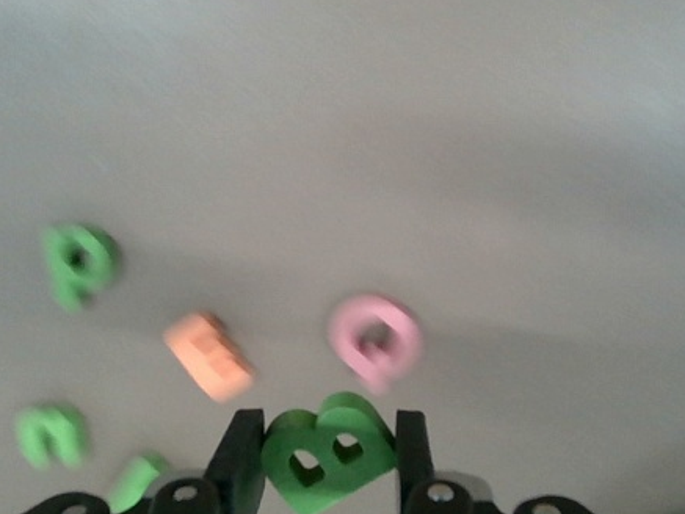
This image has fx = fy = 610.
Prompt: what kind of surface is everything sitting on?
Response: The pieces are on a plain, smooth grey surface.

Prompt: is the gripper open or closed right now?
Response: Closed on an object

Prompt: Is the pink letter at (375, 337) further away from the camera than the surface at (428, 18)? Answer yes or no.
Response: Yes.

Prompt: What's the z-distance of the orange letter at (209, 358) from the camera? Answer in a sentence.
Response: Its depth is about 25.6 centimetres.

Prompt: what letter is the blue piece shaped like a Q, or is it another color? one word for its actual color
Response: Pink

